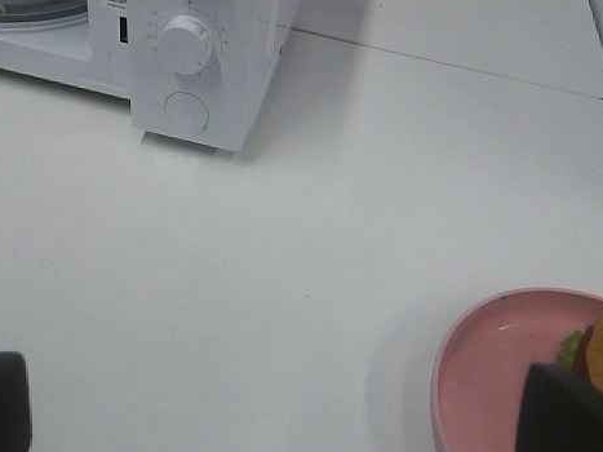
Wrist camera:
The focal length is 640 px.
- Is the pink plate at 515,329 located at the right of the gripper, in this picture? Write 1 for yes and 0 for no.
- 1
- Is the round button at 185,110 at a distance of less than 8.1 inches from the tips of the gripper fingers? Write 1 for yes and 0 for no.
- 0
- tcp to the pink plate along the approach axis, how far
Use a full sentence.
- The fingertips would draw level with the pink plate after a forward move of 10.1 inches.
